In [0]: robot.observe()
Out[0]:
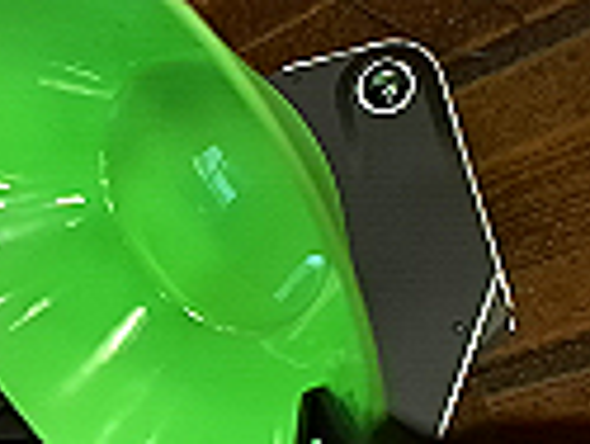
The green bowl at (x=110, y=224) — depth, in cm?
Roughly 18.7 centimetres
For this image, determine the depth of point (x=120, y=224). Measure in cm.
Roughly 18.7 centimetres
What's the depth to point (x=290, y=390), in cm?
Roughly 16.4 centimetres
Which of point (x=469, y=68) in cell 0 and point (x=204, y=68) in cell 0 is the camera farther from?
Point (x=469, y=68) in cell 0
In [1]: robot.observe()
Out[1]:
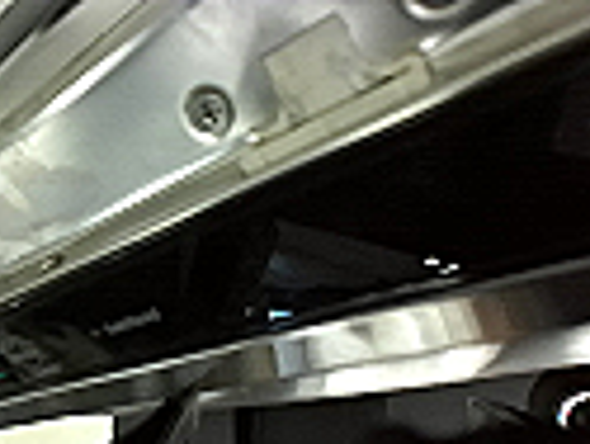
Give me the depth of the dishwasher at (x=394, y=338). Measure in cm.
Roughly 13.1 centimetres
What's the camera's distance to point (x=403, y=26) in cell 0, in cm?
Roughly 70.5 centimetres
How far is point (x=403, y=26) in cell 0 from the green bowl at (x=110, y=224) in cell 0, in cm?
Roughly 66.1 centimetres
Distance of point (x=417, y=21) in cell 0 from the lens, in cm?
Roughly 70.1 centimetres
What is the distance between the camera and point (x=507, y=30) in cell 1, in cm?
Roughly 8.8 centimetres
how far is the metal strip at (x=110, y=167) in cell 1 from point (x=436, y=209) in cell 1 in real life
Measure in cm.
Roughly 9.4 centimetres
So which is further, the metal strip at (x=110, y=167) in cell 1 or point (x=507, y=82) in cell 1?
The metal strip at (x=110, y=167) in cell 1
